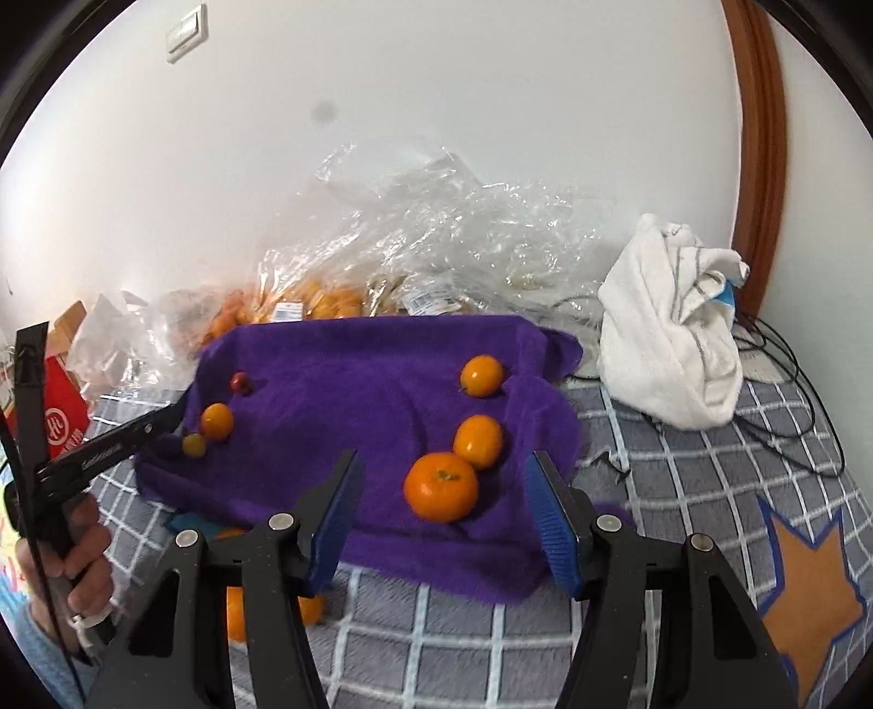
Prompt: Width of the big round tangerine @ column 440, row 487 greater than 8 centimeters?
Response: no

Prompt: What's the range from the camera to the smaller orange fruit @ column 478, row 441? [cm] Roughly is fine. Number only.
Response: 20

